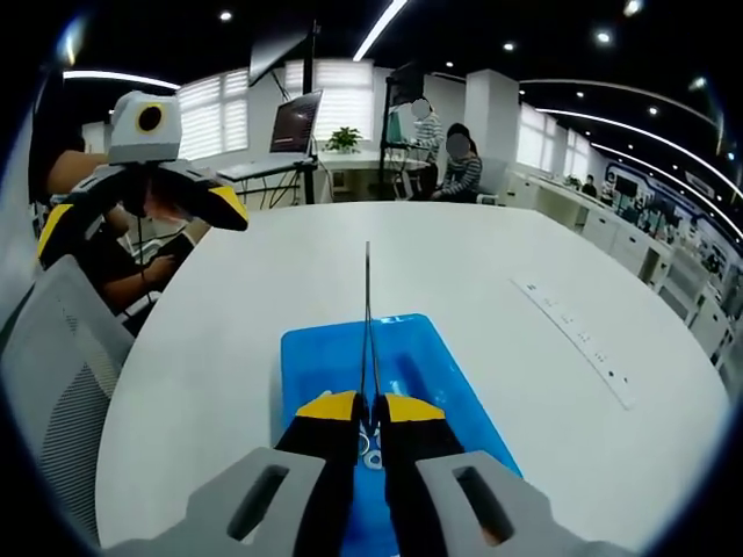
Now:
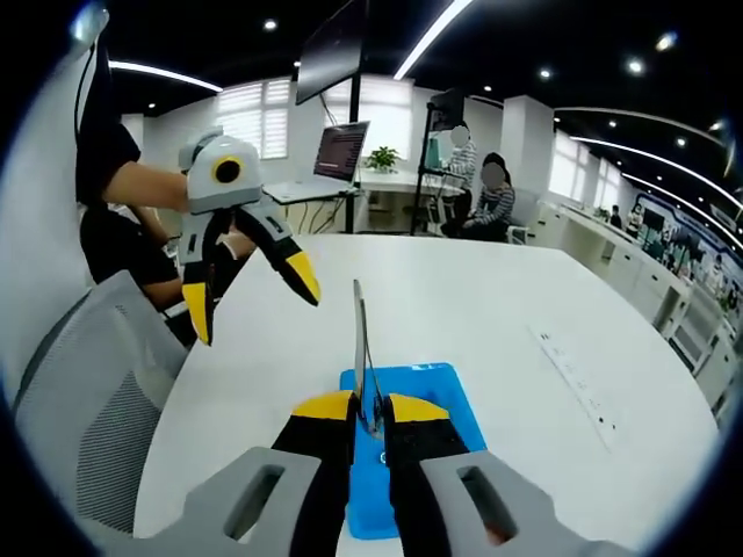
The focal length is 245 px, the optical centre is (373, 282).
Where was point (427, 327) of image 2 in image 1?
[394, 284]
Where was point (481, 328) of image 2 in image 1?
[457, 282]
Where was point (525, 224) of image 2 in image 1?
[494, 192]
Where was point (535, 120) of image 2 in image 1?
[500, 93]
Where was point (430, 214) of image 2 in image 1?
[395, 188]
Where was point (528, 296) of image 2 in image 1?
[506, 249]
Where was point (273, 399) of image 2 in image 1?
[215, 380]
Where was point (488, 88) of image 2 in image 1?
[449, 64]
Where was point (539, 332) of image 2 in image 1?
[524, 283]
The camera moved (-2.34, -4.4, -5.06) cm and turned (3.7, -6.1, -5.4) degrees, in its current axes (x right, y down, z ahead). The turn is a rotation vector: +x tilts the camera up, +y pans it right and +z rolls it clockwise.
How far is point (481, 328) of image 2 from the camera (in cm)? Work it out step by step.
Match in image 1: (457, 282)
Lens distortion: too large to triangulate
Estimated depth ≈ 38.9 cm
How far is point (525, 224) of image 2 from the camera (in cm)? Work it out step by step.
Match in image 1: (494, 192)
Lens distortion: too large to triangulate
Estimated depth ≈ 195.6 cm
